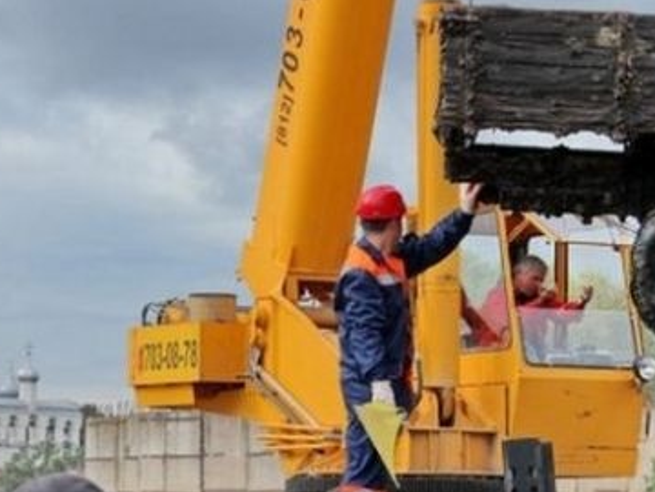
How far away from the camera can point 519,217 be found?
13.8 meters

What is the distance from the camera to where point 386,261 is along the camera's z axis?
10388mm

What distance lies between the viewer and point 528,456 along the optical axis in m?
7.58

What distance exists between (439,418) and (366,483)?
3102 millimetres

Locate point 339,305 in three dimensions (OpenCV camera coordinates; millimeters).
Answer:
(49, 246, 10507)

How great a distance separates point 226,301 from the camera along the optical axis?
15207mm

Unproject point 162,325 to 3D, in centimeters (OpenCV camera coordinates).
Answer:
(-102, 49, 1572)

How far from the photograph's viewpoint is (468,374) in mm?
13902

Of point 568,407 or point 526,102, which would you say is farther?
point 568,407

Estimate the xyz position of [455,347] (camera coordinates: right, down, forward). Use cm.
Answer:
(69, 55, 1368)

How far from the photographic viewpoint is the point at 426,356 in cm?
1359

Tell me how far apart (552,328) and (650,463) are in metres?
27.8

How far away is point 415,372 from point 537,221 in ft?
3.77

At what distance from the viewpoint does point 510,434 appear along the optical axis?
13629 mm

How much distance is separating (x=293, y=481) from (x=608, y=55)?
13.0ft

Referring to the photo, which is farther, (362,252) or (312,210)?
(312,210)

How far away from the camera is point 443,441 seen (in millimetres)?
13081

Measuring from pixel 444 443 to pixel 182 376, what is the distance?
105 inches

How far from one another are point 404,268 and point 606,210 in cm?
87

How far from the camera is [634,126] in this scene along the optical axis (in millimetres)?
9766

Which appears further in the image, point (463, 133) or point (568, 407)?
point (568, 407)
